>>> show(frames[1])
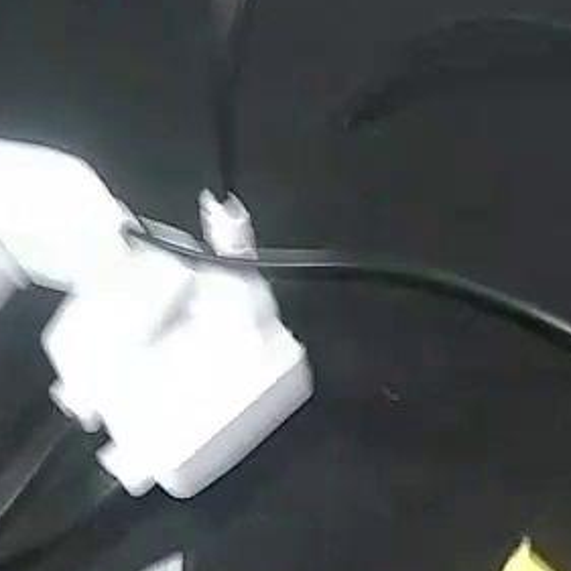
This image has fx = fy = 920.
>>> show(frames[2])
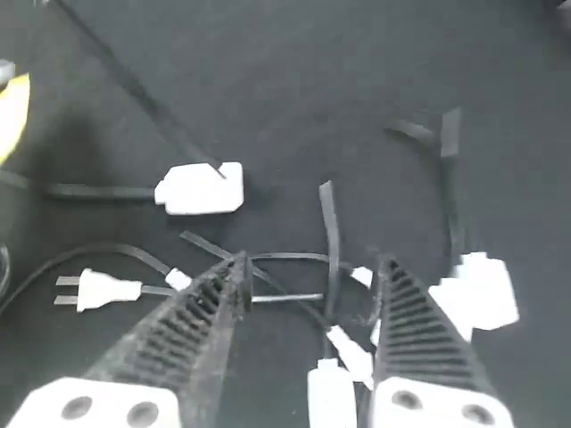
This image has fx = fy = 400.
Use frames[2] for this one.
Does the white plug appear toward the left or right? left
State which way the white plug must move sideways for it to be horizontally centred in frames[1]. right
